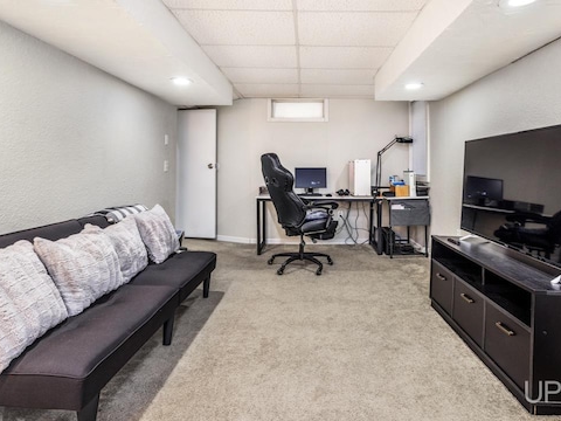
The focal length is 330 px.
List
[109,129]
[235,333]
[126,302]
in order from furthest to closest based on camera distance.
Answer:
[109,129] → [235,333] → [126,302]

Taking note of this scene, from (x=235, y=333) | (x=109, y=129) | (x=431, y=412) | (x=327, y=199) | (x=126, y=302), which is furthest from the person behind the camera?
(x=327, y=199)

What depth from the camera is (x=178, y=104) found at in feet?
14.5

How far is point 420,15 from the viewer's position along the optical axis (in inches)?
89.4

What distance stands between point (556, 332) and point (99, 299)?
2.32m

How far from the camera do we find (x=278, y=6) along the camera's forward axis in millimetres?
2283

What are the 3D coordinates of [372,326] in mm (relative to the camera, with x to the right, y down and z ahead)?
(655, 822, 2264)

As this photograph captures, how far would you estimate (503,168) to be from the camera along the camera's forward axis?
2004 millimetres

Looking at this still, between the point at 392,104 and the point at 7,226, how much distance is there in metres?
4.56

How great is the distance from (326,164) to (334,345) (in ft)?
10.8

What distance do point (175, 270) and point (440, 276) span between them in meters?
1.95

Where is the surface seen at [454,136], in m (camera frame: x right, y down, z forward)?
(1.86, -0.80, 3.34)

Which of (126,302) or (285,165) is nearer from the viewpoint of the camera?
(126,302)

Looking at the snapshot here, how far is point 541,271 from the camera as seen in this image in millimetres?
1731

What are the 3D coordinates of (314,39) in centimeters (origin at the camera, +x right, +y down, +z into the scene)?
(30, -145, 276)

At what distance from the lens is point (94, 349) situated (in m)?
1.39

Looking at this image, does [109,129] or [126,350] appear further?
[109,129]

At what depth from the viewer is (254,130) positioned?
4.99 metres

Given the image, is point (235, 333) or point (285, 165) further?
point (285, 165)

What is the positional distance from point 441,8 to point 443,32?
0.49 ft

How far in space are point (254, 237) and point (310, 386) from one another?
11.5 feet

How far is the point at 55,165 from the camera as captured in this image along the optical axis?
2502mm

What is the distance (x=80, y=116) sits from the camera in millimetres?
2731
